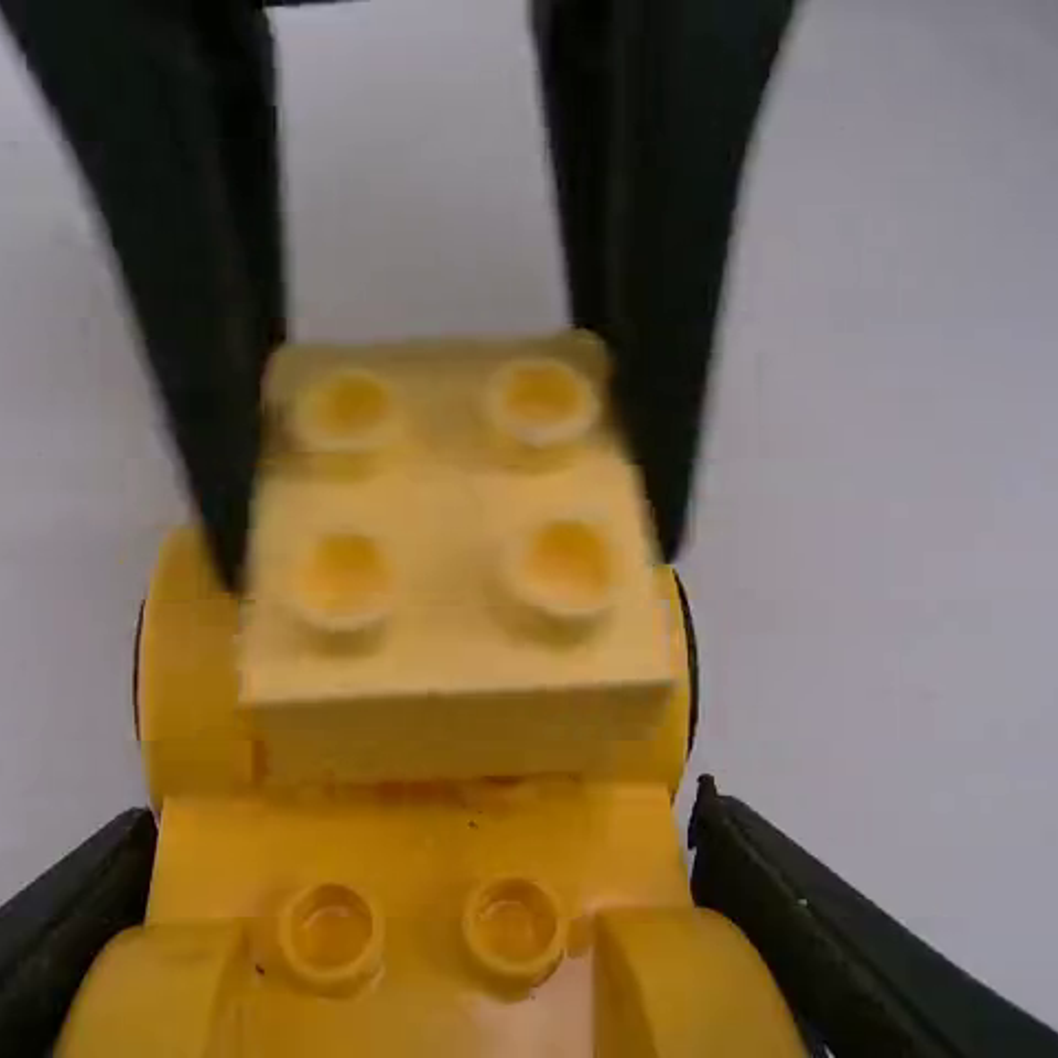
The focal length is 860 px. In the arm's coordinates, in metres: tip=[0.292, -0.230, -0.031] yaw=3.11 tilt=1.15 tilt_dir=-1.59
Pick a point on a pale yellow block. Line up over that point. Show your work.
Pale yellow block: pixel (450, 530)
Where the gripper would land: (429, 849)
Gap right in the image ≈ 0.003 m
Gap up in the image ≈ 0.010 m
Image right, in the arm's axes = (cos(yaw), sin(yaw)) = (cos(3.11), sin(3.11)) = (-1.000, 0.032)
Image up, in the arm's axes = (-sin(yaw), cos(yaw)) = (-0.032, -1.000)
Move = gap right × image right + gap up × image up = 0.003 × (-1.000, 0.032) + 0.010 × (-0.032, -1.000) = (-0.003, -0.010) m
Target = tip + move = (0.292, -0.230) + (-0.003, -0.010) = (0.289, -0.240) m
Distance to move = √((-0.003)² + (-0.010)²) = 0.010 m
Lined up before moving (within 0.02 m)? 0.010 < 0.02, so yes
